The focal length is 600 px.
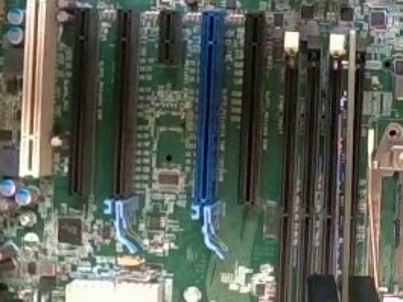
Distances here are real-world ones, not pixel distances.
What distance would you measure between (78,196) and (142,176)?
0.033 m

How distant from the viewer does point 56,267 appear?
1.008 ft

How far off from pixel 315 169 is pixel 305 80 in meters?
0.042

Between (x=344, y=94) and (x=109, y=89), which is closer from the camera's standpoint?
(x=344, y=94)

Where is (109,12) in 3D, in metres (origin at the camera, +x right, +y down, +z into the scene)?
(-0.043, -0.067, 0.298)

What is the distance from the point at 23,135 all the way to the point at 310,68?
0.137 metres

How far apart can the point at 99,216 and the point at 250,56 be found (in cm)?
10.7

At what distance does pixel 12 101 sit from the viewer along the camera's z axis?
1.010ft

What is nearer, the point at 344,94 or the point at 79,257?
the point at 344,94

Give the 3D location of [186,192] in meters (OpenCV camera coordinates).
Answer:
(-0.007, 0.020, 0.295)

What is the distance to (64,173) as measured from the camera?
30.6 cm

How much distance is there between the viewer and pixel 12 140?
309mm

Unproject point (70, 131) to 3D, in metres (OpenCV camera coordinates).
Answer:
(-0.062, -0.010, 0.302)

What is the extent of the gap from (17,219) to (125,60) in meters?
0.096

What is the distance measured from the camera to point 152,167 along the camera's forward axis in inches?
11.73

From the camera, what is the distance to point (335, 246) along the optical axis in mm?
279

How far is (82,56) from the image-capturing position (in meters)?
0.292

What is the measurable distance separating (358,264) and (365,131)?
0.063m

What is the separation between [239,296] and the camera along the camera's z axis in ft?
0.958

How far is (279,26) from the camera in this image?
28.3cm
